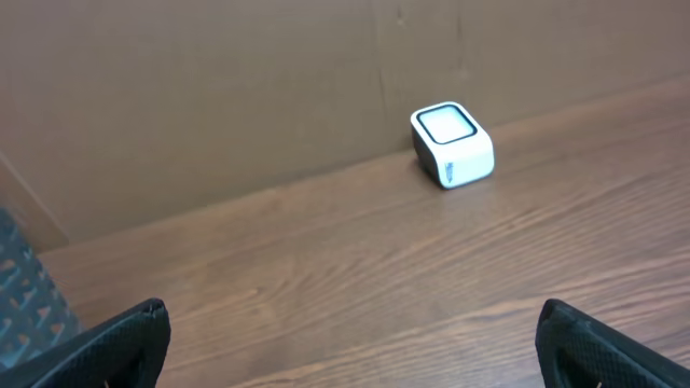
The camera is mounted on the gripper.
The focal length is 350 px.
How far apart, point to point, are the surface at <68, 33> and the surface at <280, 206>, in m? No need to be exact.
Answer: 0.40 metres
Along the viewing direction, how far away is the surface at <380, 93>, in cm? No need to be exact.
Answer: 62 centimetres
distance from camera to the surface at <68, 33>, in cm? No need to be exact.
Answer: 51 centimetres
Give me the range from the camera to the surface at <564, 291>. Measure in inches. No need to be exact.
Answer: 13 inches
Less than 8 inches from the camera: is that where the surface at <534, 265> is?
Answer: no
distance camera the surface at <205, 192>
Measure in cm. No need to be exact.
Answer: 66 centimetres
